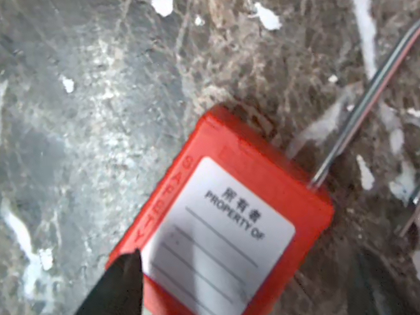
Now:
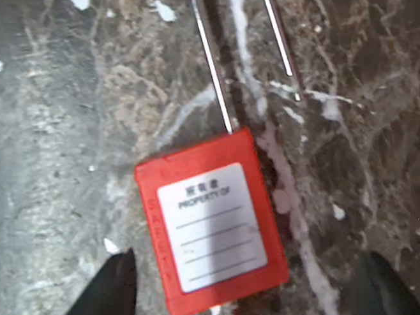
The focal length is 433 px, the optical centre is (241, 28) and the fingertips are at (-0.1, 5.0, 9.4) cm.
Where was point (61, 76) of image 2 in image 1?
[142, 99]
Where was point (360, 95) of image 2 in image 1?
out of view
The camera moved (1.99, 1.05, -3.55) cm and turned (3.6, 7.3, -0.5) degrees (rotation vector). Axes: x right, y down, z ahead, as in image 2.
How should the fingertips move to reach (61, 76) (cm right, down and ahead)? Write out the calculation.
In image 1: (142, 99)
Lens distortion: small
Corrected for the turn = (142, 99) rotated by (-3.6, -7.3, 0.5) degrees = (79, 129)
Parallax in y = 129 - 76 = 53 px
Pixels from centre = 129 - 28 = 101 px
Depth = (focal length * move down - pixels from centre * move ahead) / parallax = (433 * 1.05 - 101 * (-3.55)) / 53 = (454.65 - (-358.55)) / 53 = 813.2 / 53 = 15.3 cm
Right of the camera = (x - centre x) * depth / focal length = (61 - 241) * 15.3 / 433 = -6.4 cm
Down from the camera = (y - centre y) * depth / focal length = (76 - 28) * 15.3 / 433 = 1.7 cm
From the fingertips = (right, down, depth) - fingertips = (-6.4, 1.7, 15.3) - (-0.1, 5.0, 9.4) = (-6.3, -3.3, 5.9) cm
Between the fingers? no
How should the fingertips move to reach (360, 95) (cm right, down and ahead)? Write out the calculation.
In image 1: out of view, so can't triangulate
Depth by eye ~ 16.0 cm
Right of the camera ~ 4.4 cm
Down from the camera ~ 2.3 cm
From the fingertips = (right, down, depth) - fingertips = (4.4, 2.3, 16.0) - (-0.1, 5.0, 9.4) = (4.5, -2.7, 6.6) cm
Between the fingers? no
